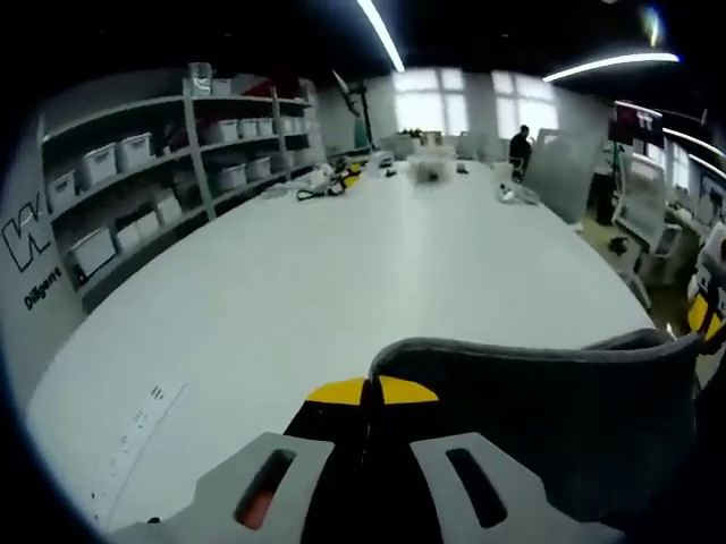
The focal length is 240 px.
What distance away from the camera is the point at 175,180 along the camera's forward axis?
73.76 inches

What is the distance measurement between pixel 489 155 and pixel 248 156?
399.7cm

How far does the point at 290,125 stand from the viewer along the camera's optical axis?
3.06m

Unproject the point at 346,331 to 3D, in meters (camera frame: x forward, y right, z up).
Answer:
(0.238, -0.021, -0.061)

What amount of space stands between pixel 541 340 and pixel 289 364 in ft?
0.80

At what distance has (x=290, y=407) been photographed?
16.6 cm

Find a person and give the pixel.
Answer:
[520,144]

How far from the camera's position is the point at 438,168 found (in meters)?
0.81

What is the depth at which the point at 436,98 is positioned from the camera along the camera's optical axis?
13.507 ft

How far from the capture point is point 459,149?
3.07 meters

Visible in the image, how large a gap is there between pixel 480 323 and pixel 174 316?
0.43 metres

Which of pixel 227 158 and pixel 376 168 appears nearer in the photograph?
pixel 376 168

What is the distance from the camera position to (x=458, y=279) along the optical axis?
289mm

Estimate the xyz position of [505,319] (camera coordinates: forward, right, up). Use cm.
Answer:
(21.7, 14.3, -5.0)

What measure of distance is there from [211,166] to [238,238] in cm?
276.6

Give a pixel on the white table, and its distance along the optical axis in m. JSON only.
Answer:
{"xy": [340, 271], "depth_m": 0.343}

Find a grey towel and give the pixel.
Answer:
(545,419)

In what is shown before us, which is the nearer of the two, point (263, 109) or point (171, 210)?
point (171, 210)

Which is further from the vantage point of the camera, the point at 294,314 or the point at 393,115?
the point at 393,115

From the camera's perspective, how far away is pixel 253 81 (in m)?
2.66
